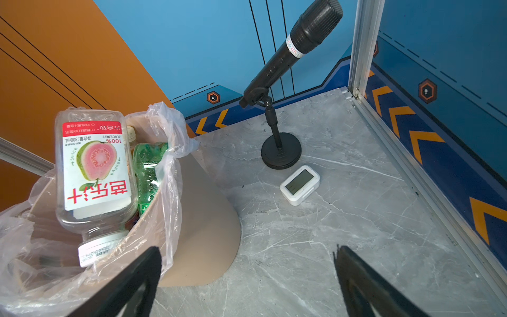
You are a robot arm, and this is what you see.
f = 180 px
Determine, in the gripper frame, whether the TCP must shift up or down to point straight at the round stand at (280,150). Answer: down
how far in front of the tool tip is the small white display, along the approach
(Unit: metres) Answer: 0.273 metres
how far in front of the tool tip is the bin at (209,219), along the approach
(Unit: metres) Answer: 0.156 metres
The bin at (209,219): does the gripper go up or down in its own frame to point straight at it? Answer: down
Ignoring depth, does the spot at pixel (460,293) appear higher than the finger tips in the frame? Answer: no
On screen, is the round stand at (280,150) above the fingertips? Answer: yes
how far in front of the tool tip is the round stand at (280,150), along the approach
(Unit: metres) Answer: 0.384 metres
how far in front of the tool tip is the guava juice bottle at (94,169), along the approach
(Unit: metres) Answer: 0.098 metres
